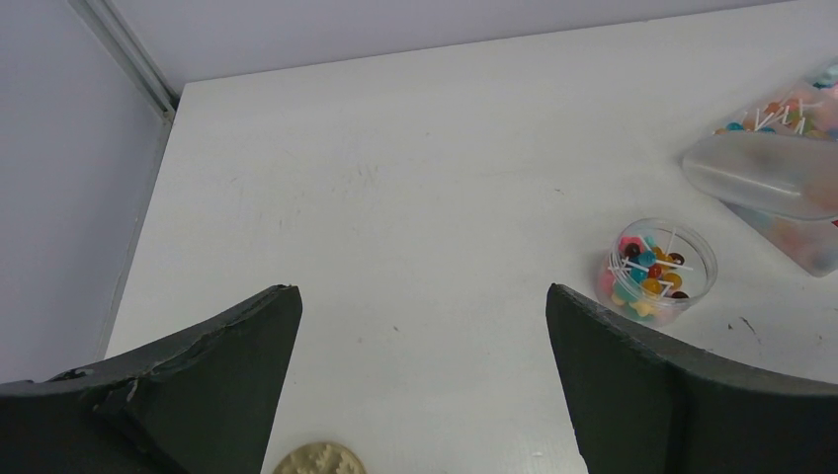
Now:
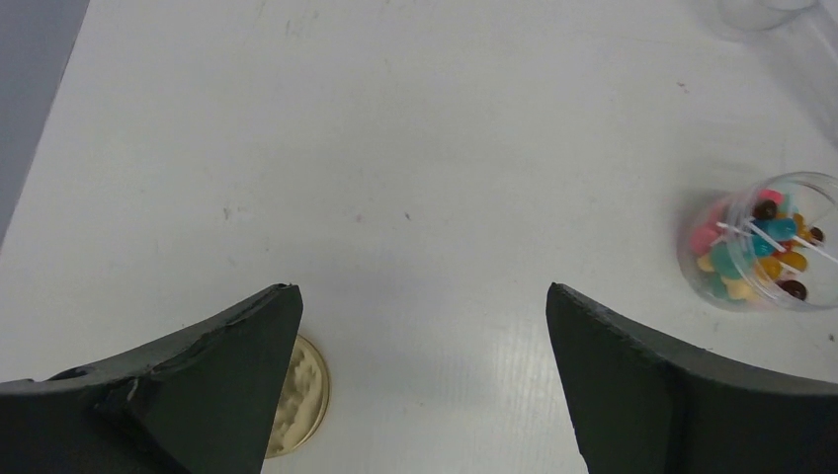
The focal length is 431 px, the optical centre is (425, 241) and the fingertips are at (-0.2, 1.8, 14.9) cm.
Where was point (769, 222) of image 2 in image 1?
[638, 257]
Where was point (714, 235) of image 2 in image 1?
[611, 277]
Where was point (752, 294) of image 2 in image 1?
[652, 308]
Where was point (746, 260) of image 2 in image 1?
[631, 284]
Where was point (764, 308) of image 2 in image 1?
[668, 317]
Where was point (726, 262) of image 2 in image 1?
[624, 292]
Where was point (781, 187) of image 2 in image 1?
[635, 233]
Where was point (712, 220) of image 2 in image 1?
[606, 268]
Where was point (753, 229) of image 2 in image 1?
[630, 264]
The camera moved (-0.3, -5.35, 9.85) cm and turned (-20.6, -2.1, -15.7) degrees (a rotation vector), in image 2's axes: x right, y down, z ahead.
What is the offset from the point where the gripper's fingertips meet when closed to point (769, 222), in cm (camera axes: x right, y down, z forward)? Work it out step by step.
Same point in image 1: (638, 257)
Lens distortion: small
With the camera's turn undone = (638, 257) rotated by (20.6, 2.1, 15.7) degrees = (673, 162)
Parallax in x = 673 - 769 = -96 px
Pixels from centre = 673 - 425 = 248 px
Depth = (focal length * move right - pixels from centre * move ahead) / parallax = (431 * (-0.3) - 248 * 9.85) / (-96) = (-129.3 - 2442.8) / (-96) = -2572.1 / (-96) = 26.8 cm
Right of the camera ≈ 21.8 cm
Down from the camera ≈ -1.2 cm
From the fingertips = (right, down, depth) - fingertips = (21.8, -1.2, 26.8) - (-0.2, 1.8, 14.9) = (22.0, -3.0, 11.9) cm
Is that point where the fingertips would close? no
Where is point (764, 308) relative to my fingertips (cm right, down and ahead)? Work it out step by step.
Same point in image 1: (668, 317)
Lens distortion: small
With the camera's turn undone = (668, 317) rotated by (20.6, 2.1, 15.7) degrees = (674, 228)
Parallax in x = 674 - 764 = -90 px
Pixels from centre = 674 - 425 = 249 px
Depth = (focal length * move right - pixels from centre * move ahead) / parallax = (431 * (-0.3) - 249 * 9.85) / (-90) = (-129.3 - 2452.65) / (-90) = -2581.95 / (-90) = 28.7 cm
Right of the camera ≈ 23.0 cm
Down from the camera ≈ 4.6 cm
From the fingertips = (right, down, depth) - fingertips = (23.0, 4.6, 28.7) - (-0.2, 1.8, 14.9) = (23.2, 2.8, 13.8) cm
Is that point where the fingertips would close? no
